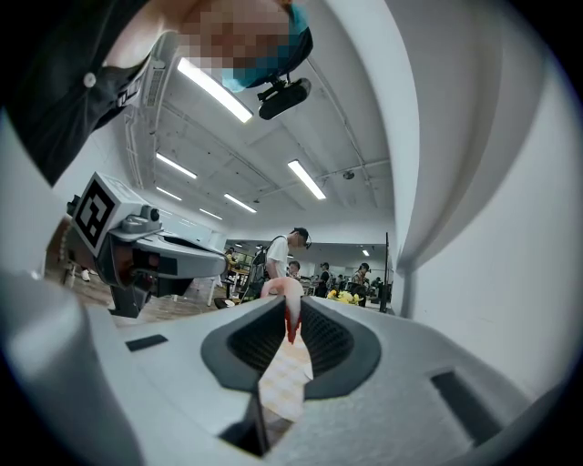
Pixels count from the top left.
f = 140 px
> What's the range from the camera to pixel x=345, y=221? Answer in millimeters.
About 3756 mm.
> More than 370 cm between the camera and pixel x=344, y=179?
Nope.
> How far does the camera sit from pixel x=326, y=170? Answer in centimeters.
About 272.4 cm.
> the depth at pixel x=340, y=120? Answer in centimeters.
About 165.5 cm.
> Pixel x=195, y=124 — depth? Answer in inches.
About 83.4 in.
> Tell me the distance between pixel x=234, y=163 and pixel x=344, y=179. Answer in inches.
About 116.5 in.
